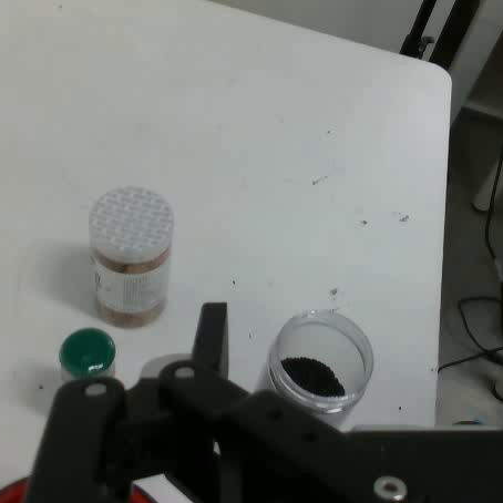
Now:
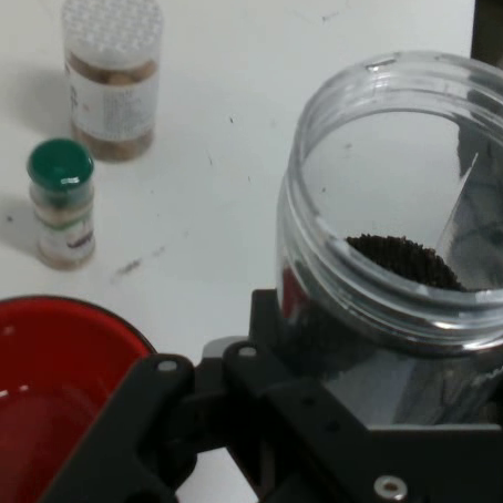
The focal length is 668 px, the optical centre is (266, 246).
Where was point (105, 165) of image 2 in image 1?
[124, 331]
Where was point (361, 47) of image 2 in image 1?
[347, 206]
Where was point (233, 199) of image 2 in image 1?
[236, 357]
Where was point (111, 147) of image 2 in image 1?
[129, 317]
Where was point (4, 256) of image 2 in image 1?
[36, 423]
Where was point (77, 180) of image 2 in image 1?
[101, 365]
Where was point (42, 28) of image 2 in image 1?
[70, 208]
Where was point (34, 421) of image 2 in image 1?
out of view
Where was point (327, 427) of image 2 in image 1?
on the gripper
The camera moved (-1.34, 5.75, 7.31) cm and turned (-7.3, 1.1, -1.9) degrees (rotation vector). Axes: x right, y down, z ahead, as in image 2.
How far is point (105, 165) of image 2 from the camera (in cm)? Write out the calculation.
In image 1: (124, 331)
Lens distortion: small
Corrected for the turn = (124, 331) rotated by (7.3, -1.1, 1.9) degrees = (110, 241)
Disparity in y = 241 − 165 = 76 px
Pixels from centre = 241 − 246 = -5 px
Depth = (focal length × move down − pixels from centre × move ahead) / disparity = (668 × 5.75 − (-5) × 7.31) / 76 = (3841 − (-36.55)) / 76 = 3877.55 / 76 = 51.0 cm
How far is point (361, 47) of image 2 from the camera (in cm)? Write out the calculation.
In image 1: (347, 206)
Lens distortion: small
Corrected for the turn = (347, 206) rotated by (7.3, -1.1, 1.9) degrees = (338, 122)
Disparity in y = 122 − 47 = 75 px
Pixels from centre = 122 − 246 = -124 px
Depth = (focal length × move down − pixels from centre × move ahead) / disparity = (668 × 5.75 − (-124) × 7.31) / 75 = (3841 − (-906.44)) / 75 = 4747.44 / 75 = 63.3 cm
